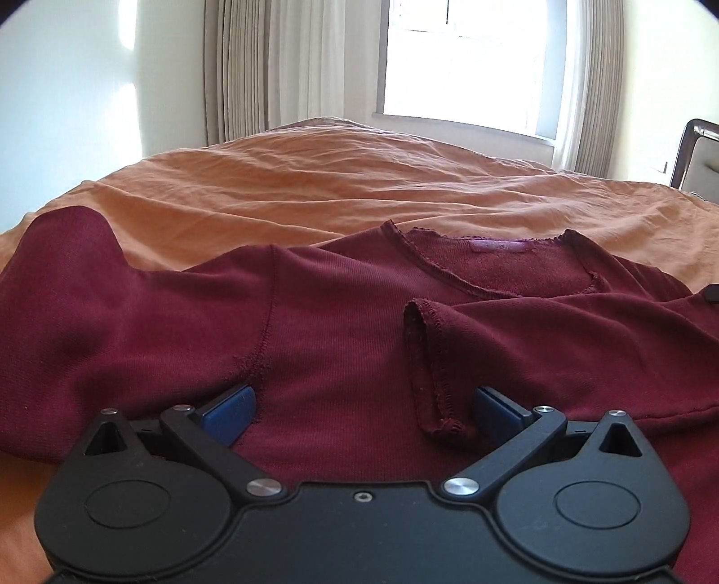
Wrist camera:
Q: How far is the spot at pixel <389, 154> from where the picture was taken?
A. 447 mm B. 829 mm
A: A
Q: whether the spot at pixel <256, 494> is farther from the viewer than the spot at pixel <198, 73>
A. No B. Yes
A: A
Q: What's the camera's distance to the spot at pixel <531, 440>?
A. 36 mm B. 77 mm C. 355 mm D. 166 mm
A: B
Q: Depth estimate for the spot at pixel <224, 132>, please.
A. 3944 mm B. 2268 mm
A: B
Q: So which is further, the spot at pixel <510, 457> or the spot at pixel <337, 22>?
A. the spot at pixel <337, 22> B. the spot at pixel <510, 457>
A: A
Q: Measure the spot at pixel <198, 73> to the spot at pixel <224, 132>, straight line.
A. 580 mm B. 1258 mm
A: A
